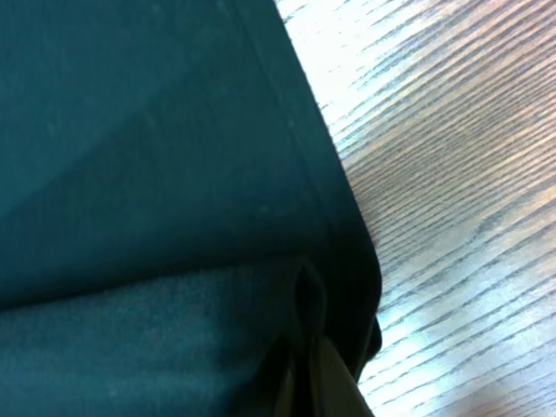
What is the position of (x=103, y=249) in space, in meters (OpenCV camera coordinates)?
(-0.100, 0.023, 0.237)

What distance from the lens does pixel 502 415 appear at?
220 millimetres

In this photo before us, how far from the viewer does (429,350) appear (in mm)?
219

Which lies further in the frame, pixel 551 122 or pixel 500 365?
pixel 500 365

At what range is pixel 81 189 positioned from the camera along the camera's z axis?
23.0cm

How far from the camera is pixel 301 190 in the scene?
21.2 centimetres

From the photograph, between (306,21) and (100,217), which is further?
(100,217)

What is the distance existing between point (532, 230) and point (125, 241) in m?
0.217

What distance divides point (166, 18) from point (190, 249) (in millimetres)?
119

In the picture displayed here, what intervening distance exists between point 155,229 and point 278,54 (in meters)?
0.114

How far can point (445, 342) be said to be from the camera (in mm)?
216

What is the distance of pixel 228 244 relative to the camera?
0.738 feet

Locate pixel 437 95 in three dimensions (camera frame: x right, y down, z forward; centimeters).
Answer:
(7.6, -5.4, 18.8)

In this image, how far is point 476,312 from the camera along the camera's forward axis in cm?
20.9

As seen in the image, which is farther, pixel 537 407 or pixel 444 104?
pixel 537 407

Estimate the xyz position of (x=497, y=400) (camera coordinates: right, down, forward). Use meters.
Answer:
(0.123, 0.108, 0.218)

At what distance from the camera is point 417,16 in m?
0.182

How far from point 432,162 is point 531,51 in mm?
65

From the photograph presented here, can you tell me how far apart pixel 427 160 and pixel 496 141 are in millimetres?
33

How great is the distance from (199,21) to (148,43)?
28mm

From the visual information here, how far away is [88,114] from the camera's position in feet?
0.712
